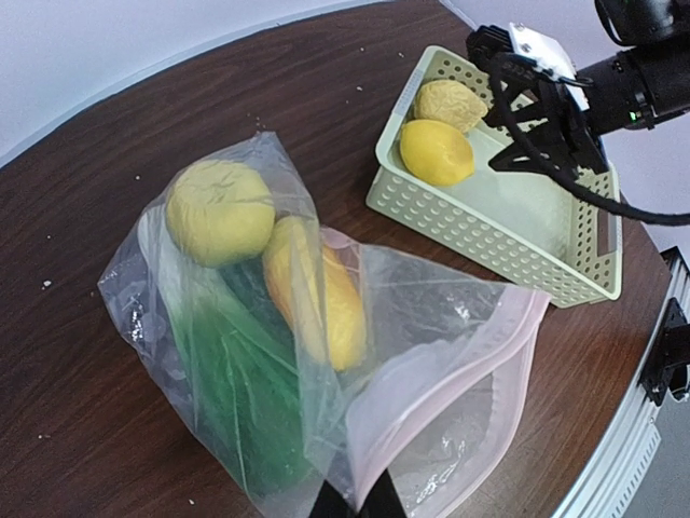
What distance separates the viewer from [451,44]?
0.51 metres

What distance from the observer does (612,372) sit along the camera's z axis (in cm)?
38.6

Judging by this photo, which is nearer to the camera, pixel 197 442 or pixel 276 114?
pixel 197 442

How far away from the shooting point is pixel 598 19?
1.316ft

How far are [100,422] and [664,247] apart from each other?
2.945ft

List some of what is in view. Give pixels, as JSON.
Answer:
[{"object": "green leafy vegetable", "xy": [237, 378]}, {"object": "bag", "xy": [431, 313]}]

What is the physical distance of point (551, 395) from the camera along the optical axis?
0.35 metres

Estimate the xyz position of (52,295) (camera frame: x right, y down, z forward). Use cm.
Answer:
(-28.0, 2.3, 25.6)

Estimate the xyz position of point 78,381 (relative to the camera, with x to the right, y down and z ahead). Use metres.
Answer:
(-0.240, 0.096, 0.243)

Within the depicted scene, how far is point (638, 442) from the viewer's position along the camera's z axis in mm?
364

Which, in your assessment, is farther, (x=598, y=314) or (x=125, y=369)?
(x=598, y=314)

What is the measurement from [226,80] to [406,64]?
0.25 meters

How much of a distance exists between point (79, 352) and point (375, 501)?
309mm

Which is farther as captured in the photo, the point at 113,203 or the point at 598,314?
the point at 598,314

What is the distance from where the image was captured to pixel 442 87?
36.0cm

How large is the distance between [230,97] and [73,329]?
0.29 meters

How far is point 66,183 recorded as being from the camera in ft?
0.95

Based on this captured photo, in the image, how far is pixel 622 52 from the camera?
187mm
